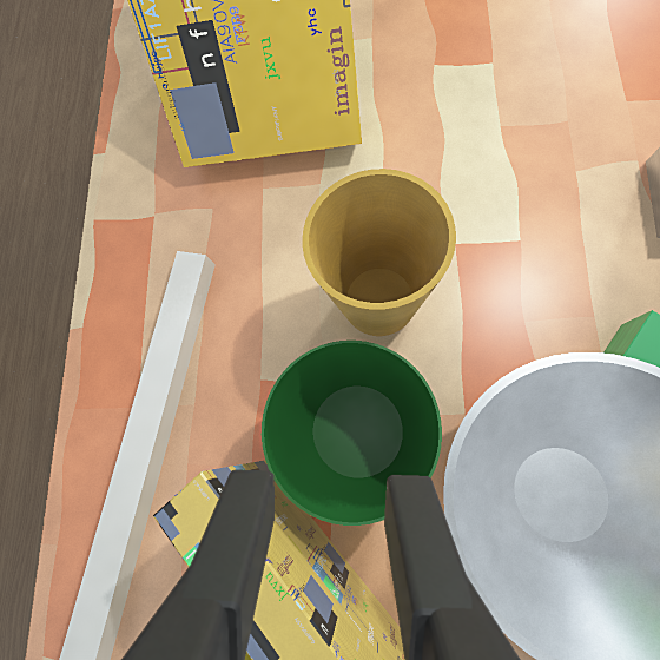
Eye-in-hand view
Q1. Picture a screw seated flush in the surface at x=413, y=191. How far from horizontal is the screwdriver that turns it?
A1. 7 degrees

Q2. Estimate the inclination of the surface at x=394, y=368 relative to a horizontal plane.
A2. 82 degrees

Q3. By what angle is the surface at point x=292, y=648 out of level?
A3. 0 degrees

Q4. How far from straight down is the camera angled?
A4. 16 degrees

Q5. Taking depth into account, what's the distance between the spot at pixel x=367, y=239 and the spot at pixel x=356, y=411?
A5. 10.3 centimeters

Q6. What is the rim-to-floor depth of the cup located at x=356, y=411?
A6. 6.4 centimeters

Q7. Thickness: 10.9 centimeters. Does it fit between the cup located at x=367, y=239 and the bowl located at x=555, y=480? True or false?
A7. False

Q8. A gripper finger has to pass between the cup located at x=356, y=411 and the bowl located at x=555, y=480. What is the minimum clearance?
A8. 0.6 centimeters

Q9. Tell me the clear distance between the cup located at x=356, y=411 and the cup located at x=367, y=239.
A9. 1.2 centimeters

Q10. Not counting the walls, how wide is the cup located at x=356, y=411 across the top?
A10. 8.1 centimeters

